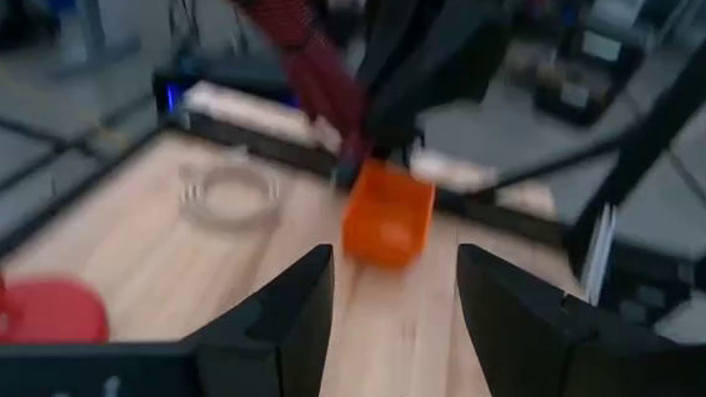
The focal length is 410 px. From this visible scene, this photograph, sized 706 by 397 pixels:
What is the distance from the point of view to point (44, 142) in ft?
6.435

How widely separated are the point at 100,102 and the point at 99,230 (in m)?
2.178

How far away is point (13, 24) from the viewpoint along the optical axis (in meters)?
2.528

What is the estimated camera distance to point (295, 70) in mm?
123

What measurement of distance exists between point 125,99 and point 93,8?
0.666 m

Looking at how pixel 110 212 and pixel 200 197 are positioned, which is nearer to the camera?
pixel 110 212

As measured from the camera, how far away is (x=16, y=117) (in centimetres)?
205.7

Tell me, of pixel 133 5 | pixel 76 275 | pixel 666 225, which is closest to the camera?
pixel 76 275

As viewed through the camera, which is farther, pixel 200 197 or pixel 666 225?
pixel 666 225

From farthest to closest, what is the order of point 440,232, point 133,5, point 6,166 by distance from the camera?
point 133,5, point 6,166, point 440,232

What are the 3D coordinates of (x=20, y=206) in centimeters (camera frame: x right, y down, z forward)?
(-132.7, 3.2, 163.1)

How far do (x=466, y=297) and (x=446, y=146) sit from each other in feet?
8.866

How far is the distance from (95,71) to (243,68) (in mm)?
1792

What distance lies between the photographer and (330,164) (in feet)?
2.380

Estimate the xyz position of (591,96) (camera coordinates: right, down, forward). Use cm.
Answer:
(11.4, -4.9, 18.9)

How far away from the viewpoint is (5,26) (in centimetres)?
249.2

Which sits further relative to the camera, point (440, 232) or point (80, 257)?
point (440, 232)

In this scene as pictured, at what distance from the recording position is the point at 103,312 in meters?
0.422

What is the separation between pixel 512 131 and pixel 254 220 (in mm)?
2907

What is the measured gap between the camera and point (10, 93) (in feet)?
7.260

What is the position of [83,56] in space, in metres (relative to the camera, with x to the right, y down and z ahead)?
(-1.720, -0.905, 2.587)

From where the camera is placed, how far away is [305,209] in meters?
0.639

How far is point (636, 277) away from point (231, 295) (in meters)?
0.635
